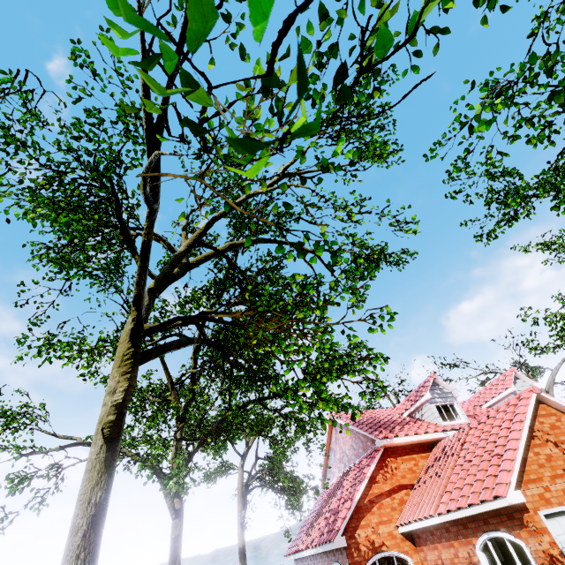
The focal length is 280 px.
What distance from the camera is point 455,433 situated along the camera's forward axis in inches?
505

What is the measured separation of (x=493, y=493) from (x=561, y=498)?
196 centimetres

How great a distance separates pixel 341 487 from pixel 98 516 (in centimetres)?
1412

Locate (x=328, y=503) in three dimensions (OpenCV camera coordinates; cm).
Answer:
(253, 1208, 1543)

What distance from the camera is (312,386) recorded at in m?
6.55

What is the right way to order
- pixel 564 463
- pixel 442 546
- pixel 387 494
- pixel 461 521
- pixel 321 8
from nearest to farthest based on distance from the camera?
1. pixel 321 8
2. pixel 564 463
3. pixel 461 521
4. pixel 442 546
5. pixel 387 494

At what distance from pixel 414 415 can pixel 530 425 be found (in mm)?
8408

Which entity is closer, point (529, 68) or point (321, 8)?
point (321, 8)

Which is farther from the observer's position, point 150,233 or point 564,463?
point 564,463

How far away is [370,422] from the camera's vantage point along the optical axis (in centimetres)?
1641

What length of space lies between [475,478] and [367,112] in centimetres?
1315

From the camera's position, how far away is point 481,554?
27.7 feet

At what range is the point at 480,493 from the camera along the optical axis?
8.21 meters

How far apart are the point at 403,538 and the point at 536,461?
6.35 meters

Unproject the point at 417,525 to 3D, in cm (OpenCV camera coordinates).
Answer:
(496, 896, 1041)

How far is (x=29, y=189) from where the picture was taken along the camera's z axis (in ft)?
23.8

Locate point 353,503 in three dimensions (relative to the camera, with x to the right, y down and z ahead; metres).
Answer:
(2.92, 9.08, 11.59)

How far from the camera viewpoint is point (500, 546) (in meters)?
11.6

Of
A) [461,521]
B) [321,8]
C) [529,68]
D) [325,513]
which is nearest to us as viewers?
[321,8]

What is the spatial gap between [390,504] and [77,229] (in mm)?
15375

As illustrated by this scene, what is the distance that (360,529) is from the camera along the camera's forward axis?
37.0ft

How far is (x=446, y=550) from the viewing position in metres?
9.71
